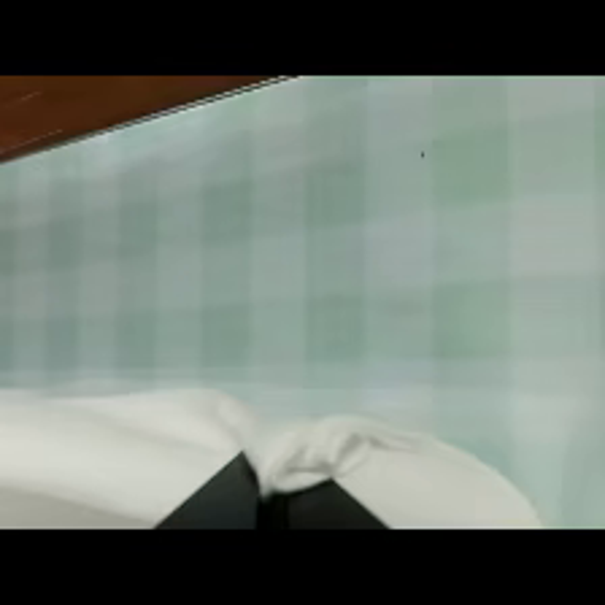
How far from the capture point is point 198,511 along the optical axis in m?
0.14

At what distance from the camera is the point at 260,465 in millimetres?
173

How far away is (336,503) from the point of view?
144 millimetres

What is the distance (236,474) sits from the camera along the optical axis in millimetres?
164

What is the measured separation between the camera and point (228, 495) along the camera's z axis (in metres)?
0.15

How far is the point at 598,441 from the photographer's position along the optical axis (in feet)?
0.99
